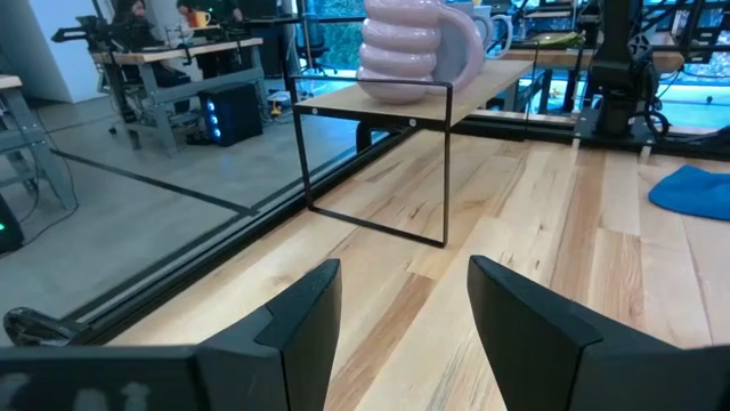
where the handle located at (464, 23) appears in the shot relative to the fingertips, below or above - above
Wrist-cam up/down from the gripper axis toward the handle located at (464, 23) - up
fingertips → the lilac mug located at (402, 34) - 34.0 centimetres
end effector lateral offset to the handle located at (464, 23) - 8.4 centimetres right
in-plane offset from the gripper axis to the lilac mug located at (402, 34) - 2.3 centimetres right, then 9.5 centimetres up
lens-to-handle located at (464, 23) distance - 36.5 centimetres
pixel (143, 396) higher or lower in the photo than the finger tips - lower
